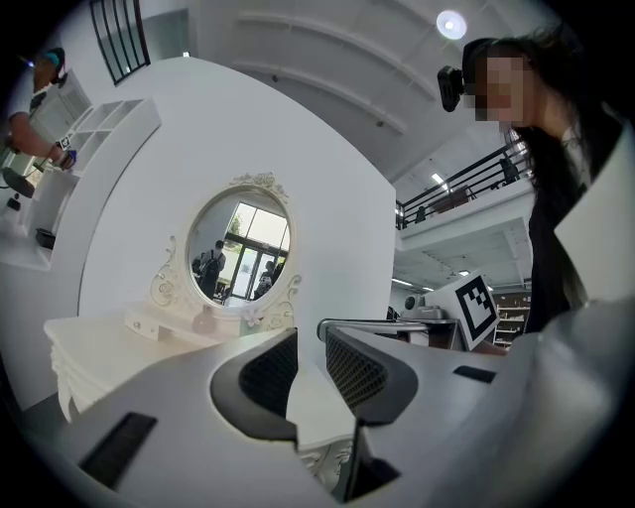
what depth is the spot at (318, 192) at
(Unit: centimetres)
78.5 cm
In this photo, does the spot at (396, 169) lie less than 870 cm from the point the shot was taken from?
Yep
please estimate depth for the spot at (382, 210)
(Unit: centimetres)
96.1 cm
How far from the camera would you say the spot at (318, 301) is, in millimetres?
676 mm
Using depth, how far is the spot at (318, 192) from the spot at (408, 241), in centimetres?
305.1 cm
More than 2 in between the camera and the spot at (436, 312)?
Yep
